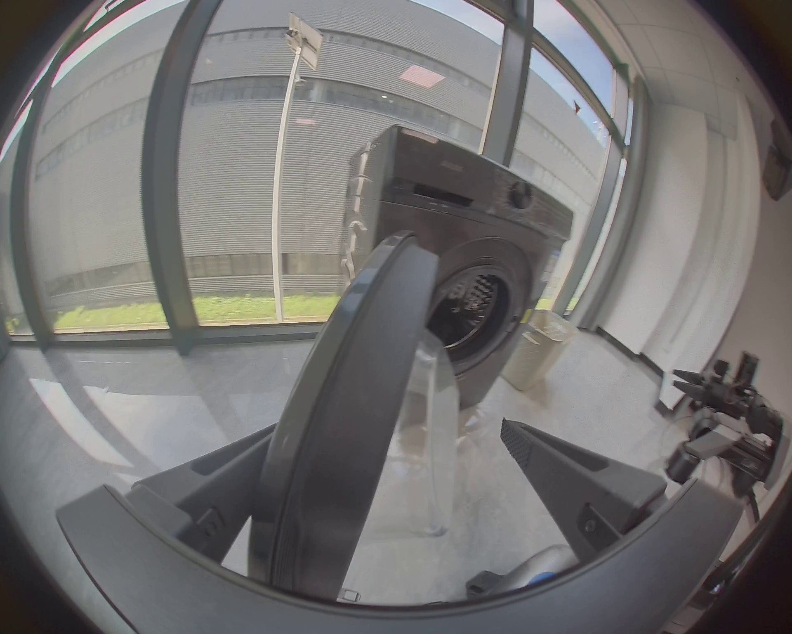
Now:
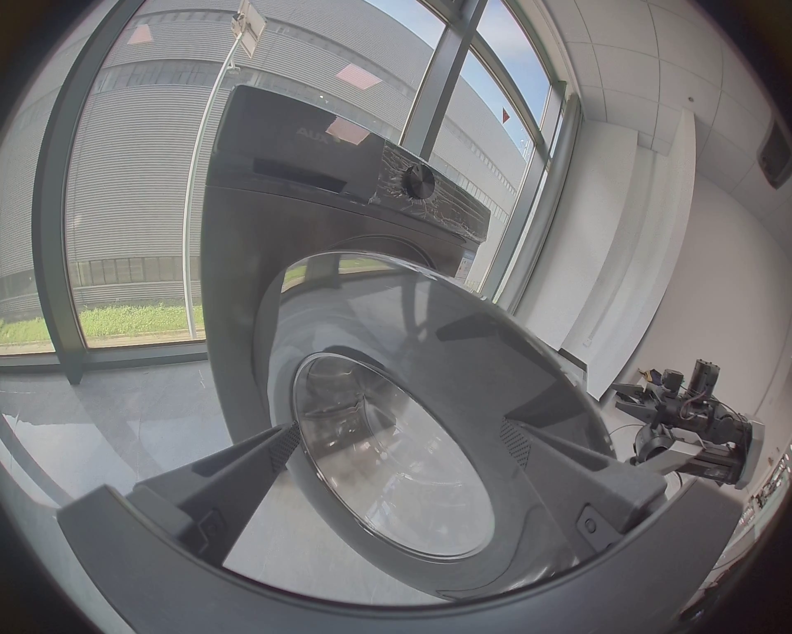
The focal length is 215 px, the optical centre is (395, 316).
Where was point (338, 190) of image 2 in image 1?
[467, 205]
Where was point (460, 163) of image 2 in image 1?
[540, 157]
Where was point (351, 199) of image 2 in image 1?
[475, 212]
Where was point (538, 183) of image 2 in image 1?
[617, 173]
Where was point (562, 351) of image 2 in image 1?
[642, 355]
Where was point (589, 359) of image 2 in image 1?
[667, 366]
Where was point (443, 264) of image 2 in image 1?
[536, 260]
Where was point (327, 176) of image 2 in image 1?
[461, 196]
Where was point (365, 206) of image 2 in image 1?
[485, 217]
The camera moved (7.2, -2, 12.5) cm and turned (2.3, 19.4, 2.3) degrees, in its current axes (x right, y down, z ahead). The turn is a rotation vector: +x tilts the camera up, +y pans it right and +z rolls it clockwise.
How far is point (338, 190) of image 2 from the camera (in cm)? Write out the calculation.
Same point in image 1: (467, 205)
Lens distortion: too large to triangulate
Estimated depth ~ 25.4 cm
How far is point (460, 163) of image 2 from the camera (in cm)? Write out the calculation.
Same point in image 1: (540, 157)
Lens distortion: too large to triangulate
Estimated depth ~ 106.2 cm
